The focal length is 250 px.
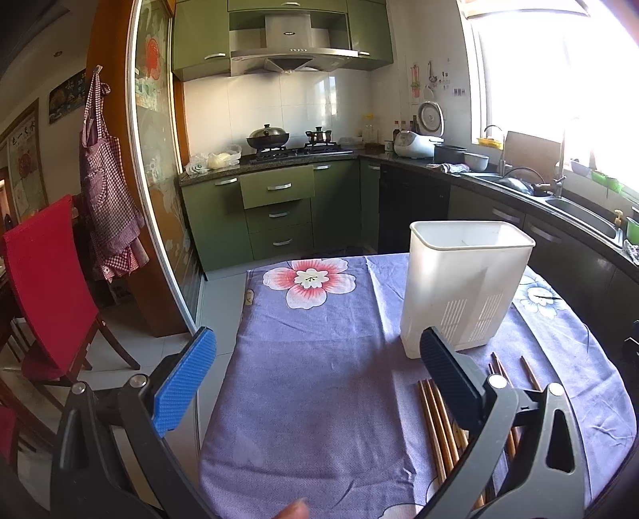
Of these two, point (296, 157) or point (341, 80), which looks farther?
point (341, 80)

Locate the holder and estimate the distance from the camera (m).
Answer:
(463,288), 0.212 m

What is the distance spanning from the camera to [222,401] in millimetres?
237

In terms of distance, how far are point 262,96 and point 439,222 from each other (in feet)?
6.903

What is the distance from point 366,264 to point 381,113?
2.070 metres

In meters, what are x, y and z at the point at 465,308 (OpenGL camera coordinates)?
(0.159, -0.050, -0.226)

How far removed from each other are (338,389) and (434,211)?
1.085m

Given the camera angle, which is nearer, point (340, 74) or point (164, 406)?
point (164, 406)

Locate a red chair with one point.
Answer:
(52, 288)

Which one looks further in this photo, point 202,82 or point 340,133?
point 340,133

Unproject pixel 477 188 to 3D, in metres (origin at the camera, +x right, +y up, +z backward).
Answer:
(0.638, 0.292, -0.803)

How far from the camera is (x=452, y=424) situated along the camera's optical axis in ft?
0.610

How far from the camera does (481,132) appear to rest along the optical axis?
48.18 inches

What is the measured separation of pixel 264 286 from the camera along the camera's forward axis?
43.8 centimetres

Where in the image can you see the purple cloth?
(320, 379)

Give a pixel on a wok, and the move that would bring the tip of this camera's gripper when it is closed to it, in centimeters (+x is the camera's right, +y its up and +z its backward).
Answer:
[266, 139], offset (-35.8, 90.2, -143.6)

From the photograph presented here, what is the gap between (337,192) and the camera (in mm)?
1737

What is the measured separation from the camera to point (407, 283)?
0.266 m

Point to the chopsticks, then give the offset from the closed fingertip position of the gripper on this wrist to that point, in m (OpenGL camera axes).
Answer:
[435, 431], offset (0.121, -0.139, -0.054)

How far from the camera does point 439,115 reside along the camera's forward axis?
1.262 metres

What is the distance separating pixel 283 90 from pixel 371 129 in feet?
2.953

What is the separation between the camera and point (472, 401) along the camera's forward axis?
0.198ft
